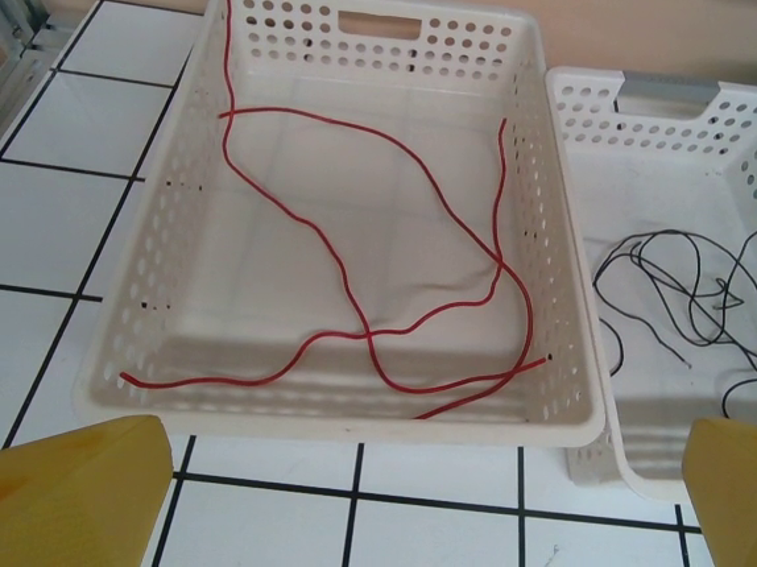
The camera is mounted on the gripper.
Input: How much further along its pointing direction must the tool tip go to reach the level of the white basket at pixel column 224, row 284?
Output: 24.0 cm
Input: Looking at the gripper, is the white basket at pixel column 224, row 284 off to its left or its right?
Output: left
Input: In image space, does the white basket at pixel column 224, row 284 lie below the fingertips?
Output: no
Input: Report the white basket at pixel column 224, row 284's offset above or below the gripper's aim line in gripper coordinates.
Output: down by 10.5 cm
